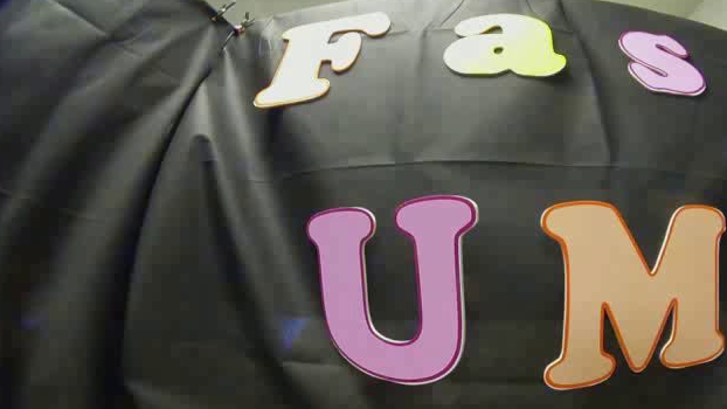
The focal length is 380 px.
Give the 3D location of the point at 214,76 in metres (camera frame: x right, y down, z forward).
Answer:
(-0.447, -0.439, 0.984)

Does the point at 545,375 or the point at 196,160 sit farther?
the point at 196,160

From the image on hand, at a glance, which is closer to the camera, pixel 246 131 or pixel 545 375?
pixel 545 375

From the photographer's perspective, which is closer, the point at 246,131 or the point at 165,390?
the point at 165,390

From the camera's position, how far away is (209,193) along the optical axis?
800 mm

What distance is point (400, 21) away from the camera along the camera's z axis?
0.90 meters

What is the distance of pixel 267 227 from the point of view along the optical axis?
2.443 feet

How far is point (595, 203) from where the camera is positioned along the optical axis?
1.706 feet

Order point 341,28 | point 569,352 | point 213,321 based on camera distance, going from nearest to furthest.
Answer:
point 569,352, point 213,321, point 341,28

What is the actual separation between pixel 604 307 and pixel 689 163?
36.6cm

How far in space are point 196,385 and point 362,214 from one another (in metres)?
0.51

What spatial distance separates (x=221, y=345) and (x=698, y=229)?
939 millimetres

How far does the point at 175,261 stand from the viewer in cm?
71.7

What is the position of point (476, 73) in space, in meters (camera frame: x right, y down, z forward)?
(0.219, -0.327, 0.727)

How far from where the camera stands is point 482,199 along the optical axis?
23.19 inches

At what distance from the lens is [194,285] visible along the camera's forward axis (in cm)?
71.3

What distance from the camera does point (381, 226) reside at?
648mm

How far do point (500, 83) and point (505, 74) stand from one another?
3.5 cm

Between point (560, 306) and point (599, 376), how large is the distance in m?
0.15

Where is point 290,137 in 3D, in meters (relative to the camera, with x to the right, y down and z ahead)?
(-0.163, -0.170, 0.803)

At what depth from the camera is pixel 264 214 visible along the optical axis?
75.4cm

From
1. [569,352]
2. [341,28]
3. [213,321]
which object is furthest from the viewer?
[341,28]

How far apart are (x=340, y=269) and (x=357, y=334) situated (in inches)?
5.29
